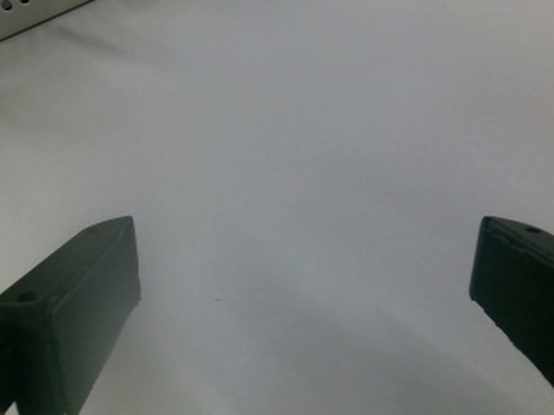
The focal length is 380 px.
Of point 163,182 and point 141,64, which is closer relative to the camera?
point 163,182

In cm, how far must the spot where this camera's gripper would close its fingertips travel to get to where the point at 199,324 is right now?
5.9

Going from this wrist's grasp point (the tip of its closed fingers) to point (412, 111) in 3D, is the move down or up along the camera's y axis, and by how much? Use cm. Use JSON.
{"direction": "up", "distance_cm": 5.8}

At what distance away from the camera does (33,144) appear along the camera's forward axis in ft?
0.729

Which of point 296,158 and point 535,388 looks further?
point 296,158

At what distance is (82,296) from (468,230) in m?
0.142

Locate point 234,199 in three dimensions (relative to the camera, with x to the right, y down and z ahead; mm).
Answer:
(-20, -4, 178)

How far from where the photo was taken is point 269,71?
0.240m

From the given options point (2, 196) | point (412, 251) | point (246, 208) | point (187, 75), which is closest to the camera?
point (412, 251)

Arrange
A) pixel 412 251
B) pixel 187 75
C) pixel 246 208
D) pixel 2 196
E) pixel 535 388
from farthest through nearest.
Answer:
pixel 187 75
pixel 2 196
pixel 246 208
pixel 412 251
pixel 535 388

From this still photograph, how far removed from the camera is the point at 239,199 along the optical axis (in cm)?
17.7

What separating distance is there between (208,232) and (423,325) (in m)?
0.094

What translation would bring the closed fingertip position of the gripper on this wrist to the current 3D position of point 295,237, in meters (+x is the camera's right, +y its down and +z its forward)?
(0.001, 0.006, 0.048)

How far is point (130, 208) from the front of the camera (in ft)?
0.595

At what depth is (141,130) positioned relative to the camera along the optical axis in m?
0.218

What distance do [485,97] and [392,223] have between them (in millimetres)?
100

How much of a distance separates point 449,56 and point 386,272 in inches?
6.13

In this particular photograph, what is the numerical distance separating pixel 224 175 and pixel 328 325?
9.0 centimetres

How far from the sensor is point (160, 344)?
5.44 inches

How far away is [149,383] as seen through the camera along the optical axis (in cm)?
13.0

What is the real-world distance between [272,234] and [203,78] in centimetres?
13.4

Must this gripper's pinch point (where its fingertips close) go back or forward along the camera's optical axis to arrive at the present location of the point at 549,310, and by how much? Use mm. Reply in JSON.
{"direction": "back", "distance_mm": 39}

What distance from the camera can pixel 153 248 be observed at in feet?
0.543

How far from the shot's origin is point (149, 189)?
0.188 m

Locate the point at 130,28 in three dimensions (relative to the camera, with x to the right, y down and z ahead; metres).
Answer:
(-0.120, -0.147, 0.303)

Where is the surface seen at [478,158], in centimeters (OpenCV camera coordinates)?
(9.4, -2.3, 17.6)
